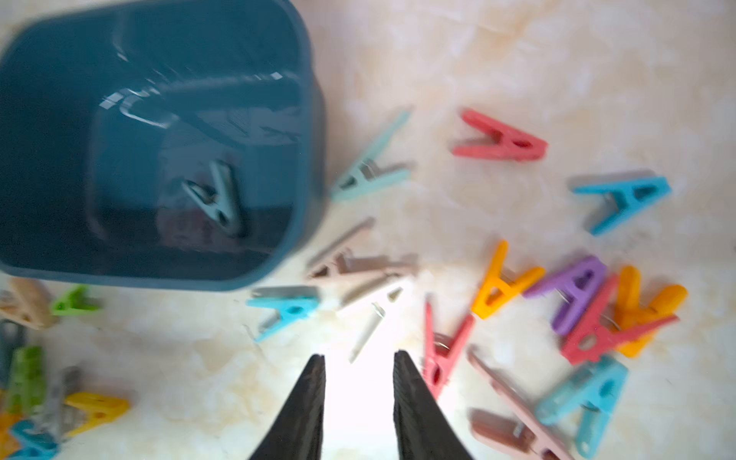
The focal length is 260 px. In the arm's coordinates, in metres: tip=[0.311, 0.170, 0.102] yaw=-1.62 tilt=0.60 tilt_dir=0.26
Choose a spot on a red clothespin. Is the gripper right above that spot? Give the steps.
Red clothespin: at (517, 146)
Where the gripper would land: (388, 313)
Gap right in the image ≈ 0.088 m
Gap up in the image ≈ 0.108 m
Image right, in the arm's axes = (cos(yaw), sin(yaw)) = (cos(-1.62), sin(-1.62)) = (-0.049, -0.999)
Image up, in the arm's axes = (-sin(yaw), cos(yaw)) = (0.999, -0.049)
Move = gap right × image right + gap up × image up = 0.088 × (-0.049, -0.999) + 0.108 × (0.999, -0.049) = (0.104, -0.093) m
Target = tip + move = (0.311, 0.170) + (0.104, -0.093) = (0.415, 0.077) m
Length of the move = √(0.104² + (-0.093)²) = 0.140 m
Lined up (within 0.02 m)? 0.140 ≥ 0.02, so no
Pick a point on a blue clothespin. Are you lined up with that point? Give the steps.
Blue clothespin: at (591, 390)
Where the gripper would land: (388, 313)
Gap right in the image ≈ 0.123 m
Gap up in the image ≈ -0.034 m
Image right, in the arm's axes = (cos(yaw), sin(yaw)) = (cos(-1.62), sin(-1.62)) = (-0.049, -0.999)
Image up, in the arm's axes = (-sin(yaw), cos(yaw)) = (0.999, -0.049)
Move = gap right × image right + gap up × image up = 0.123 × (-0.049, -0.999) + (-0.034) × (0.999, -0.049) = (-0.040, -0.121) m
Target = tip + move = (0.311, 0.170) + (-0.040, -0.121) = (0.271, 0.049) m
Length of the move = √((-0.040)² + (-0.121)²) = 0.127 m
Lined up (within 0.02 m)? 0.127 ≥ 0.02, so no
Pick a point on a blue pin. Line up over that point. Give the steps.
Blue pin: at (361, 179)
Where the gripper would land: (388, 313)
Gap right in the image ≈ -0.017 m
Gap up in the image ≈ 0.089 m
Image right, in the arm's axes = (cos(yaw), sin(yaw)) = (cos(-1.62), sin(-1.62)) = (-0.049, -0.999)
Image up, in the arm's axes = (-sin(yaw), cos(yaw)) = (0.999, -0.049)
Move = gap right × image right + gap up × image up = -0.017 × (-0.049, -0.999) + 0.089 × (0.999, -0.049) = (0.090, 0.013) m
Target = tip + move = (0.311, 0.170) + (0.090, 0.013) = (0.401, 0.183) m
Length of the move = √(0.090² + 0.013²) = 0.091 m
Already lined up (within 0.02 m)? 0.091 ≥ 0.02, so no
